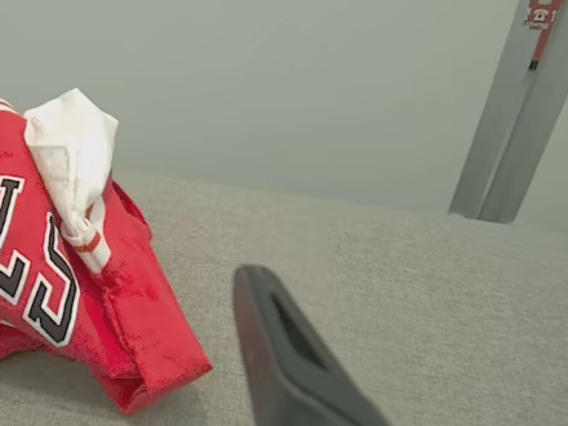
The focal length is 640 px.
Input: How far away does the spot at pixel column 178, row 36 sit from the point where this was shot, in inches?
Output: 29.9 inches
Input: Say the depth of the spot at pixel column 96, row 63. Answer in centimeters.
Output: 76.9 centimeters
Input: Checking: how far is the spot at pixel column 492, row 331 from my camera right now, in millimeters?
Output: 394 millimeters
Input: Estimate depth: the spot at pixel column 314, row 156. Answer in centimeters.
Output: 82.6 centimeters
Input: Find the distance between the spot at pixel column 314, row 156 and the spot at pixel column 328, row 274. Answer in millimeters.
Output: 424 millimeters
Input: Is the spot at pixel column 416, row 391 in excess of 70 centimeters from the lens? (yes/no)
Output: no
